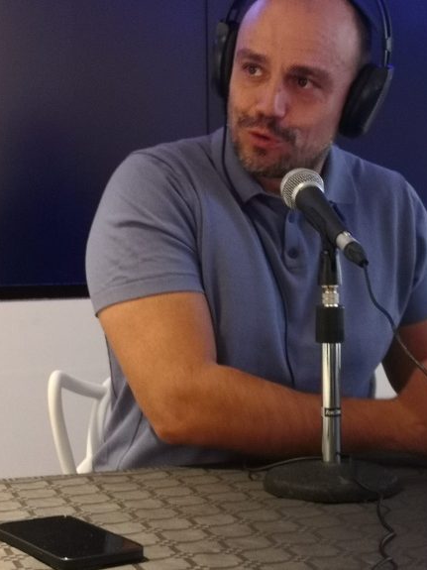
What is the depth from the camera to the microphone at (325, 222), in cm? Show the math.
Edge pixels: (281, 180), (368, 260)
True span parallel to the image plane ≈ 12.8 cm
Apparent span = √((368 − 281)² + (260 − 180)²) = 118 px
Focal length ≈ 1070 px
Distance = focal length × true span ÷ apparent span = 1070 × 12.8 ÷ 118 = 116.1 cm
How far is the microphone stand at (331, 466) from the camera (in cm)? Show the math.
Edge pixels: (323, 240), (392, 495)
True span parallel to the image plane ≈ 29.2 cm
Apparent span = √((392 − 323)² + (495 − 240)²) = 264 px
Distance = focal length × true span ÷ apparent span = 1070 × 29.2 ÷ 264 = 118.3 cm
